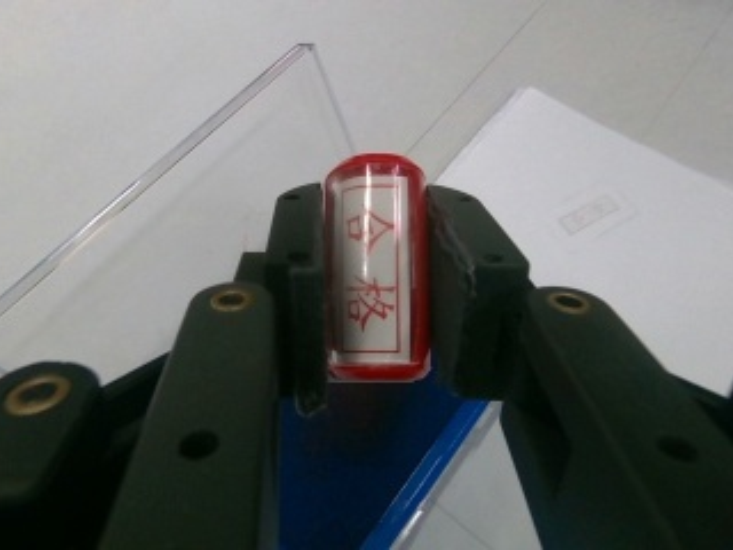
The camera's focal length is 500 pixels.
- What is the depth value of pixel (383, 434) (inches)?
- About 7.3 in
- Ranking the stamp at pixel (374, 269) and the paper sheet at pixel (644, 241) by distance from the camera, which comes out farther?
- The paper sheet
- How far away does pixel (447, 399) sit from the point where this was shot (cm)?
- About 19.1 cm
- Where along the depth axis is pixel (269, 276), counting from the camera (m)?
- About 0.085 m
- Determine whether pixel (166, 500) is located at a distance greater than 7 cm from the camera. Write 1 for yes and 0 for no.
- 0
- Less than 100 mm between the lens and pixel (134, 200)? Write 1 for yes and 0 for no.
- 0
